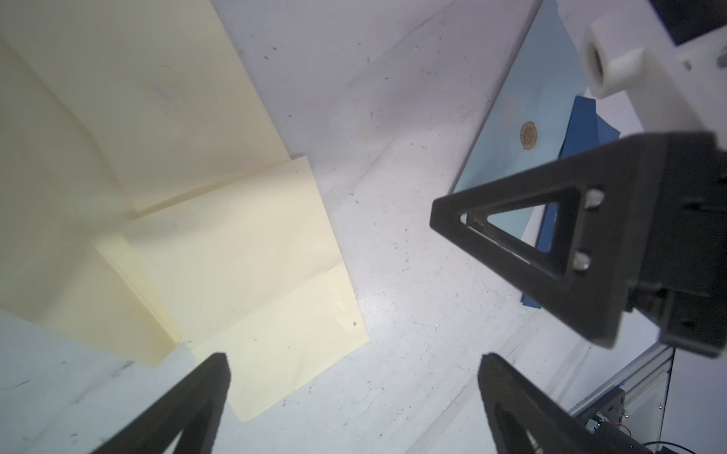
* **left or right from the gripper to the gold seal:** Right.
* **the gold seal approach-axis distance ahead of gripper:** 203 mm.
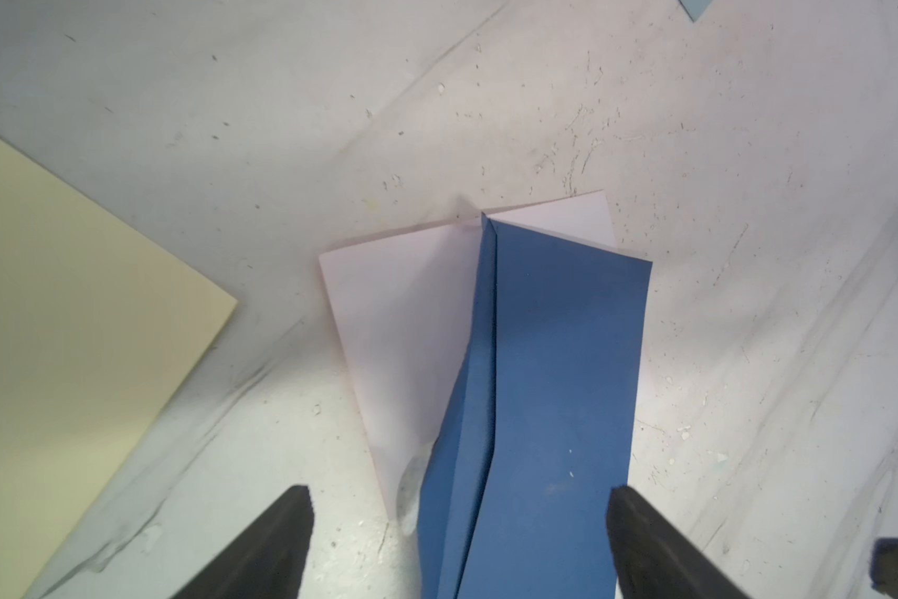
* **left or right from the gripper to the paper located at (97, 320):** Left.
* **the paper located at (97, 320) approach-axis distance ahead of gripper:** 62 mm.
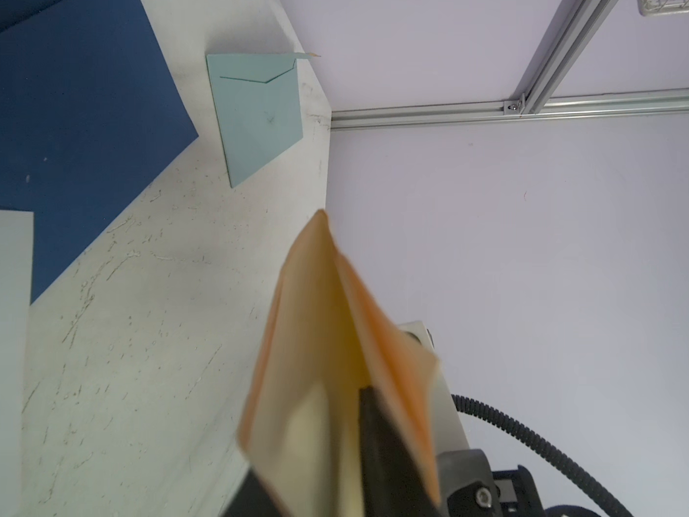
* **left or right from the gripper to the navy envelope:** Left.
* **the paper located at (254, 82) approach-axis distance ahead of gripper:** 320 mm.
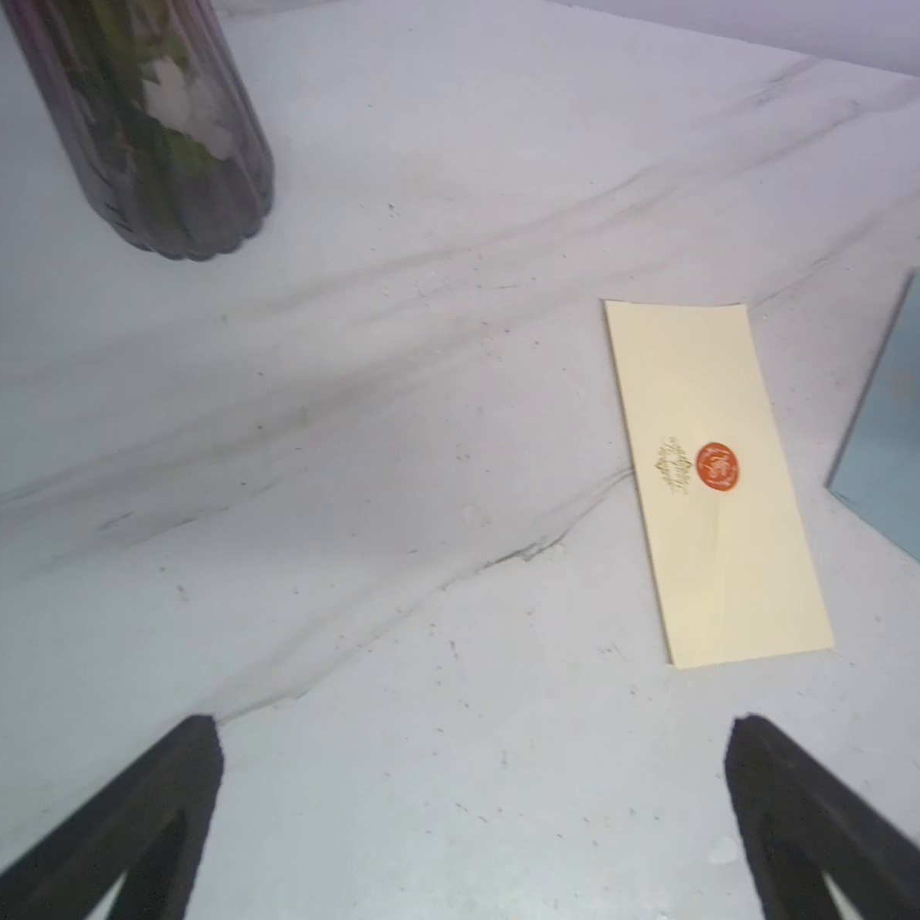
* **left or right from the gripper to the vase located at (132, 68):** Left.
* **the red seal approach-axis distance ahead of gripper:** 233 mm.
